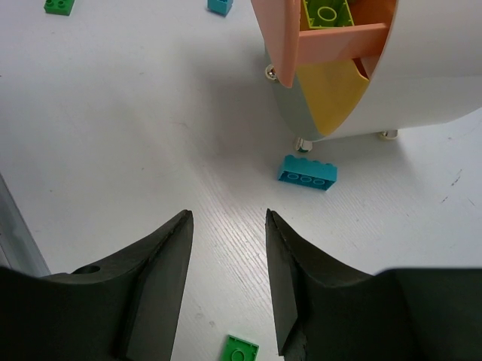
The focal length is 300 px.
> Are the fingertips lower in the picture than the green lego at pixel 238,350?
No.
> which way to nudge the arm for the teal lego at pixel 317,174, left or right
Right!
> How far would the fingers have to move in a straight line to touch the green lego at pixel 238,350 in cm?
About 19.8 cm from the green lego at pixel 238,350.
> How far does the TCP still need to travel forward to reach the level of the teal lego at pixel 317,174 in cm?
Something like 14.3 cm.
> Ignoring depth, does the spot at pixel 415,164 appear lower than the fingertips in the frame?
No.
